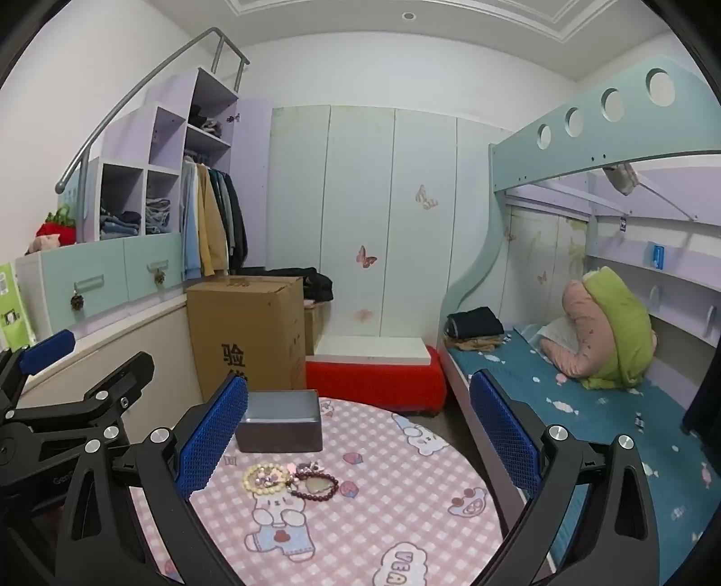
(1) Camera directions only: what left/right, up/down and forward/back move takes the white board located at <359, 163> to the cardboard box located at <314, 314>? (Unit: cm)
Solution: Left by 24.7 cm; down by 90.0 cm; back by 3.8 cm
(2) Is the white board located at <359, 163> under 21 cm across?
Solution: No
